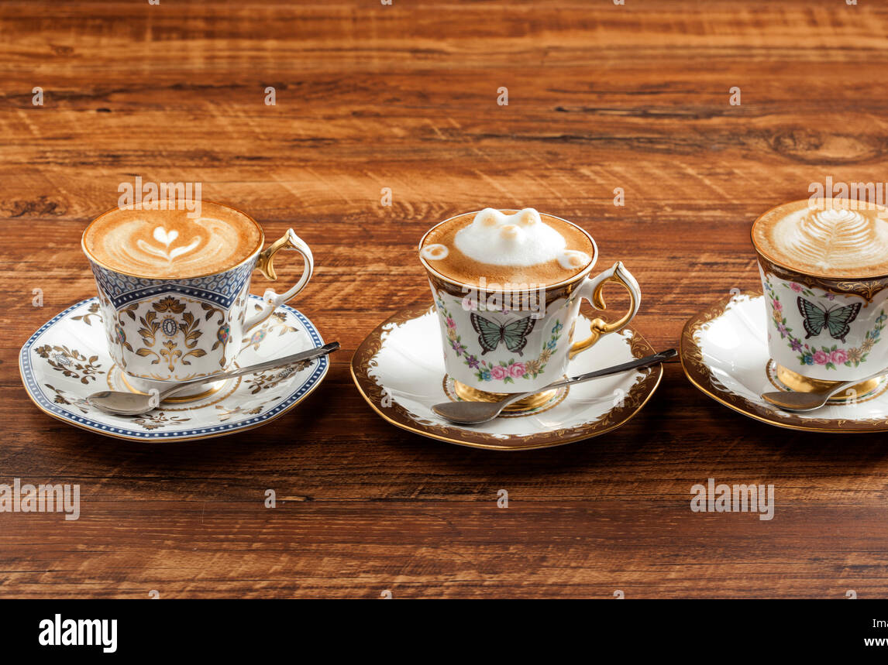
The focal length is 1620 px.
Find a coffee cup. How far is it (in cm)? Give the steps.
Position in the image: (181, 288)
Endpoints: (103, 320), (302, 241)
Apparent size = √((302 − 103)² + (320 − 241)²) = 214 px
True size ≈ 10.1 cm
Distance = focal length × true size / apparent size = 1620 × 10.1 / 214 = 76.5 cm
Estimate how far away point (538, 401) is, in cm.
77.7
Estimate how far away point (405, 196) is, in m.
1.019
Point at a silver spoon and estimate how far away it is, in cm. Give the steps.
Position in the image: (154, 400)
Endpoints: (87, 402), (338, 346)
Apparent size = √((338 − 87)² + (402 − 346)²) = 257 px
True size ≈ 12.0 cm
Distance = focal length × true size / apparent size = 1620 × 12.0 / 257 = 75.6 cm
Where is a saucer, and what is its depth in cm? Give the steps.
Position in the image: (554, 423)
Endpoints: (355, 375), (648, 399)
Apparent size = √((648 − 355)² + (399 − 375)²) = 294 px
True size ≈ 14.2 cm
Distance = focal length × true size / apparent size = 1620 × 14.2 / 294 = 78.2 cm
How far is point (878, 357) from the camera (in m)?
0.769
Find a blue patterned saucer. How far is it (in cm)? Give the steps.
Position in the image: (208, 416)
Endpoints: (21, 376), (321, 379)
Apparent size = √((321 − 21)² + (379 − 376)²) = 300 px
True size ≈ 14.5 cm
Distance = focal length × true size / apparent size = 1620 × 14.5 / 300 = 78.3 cm
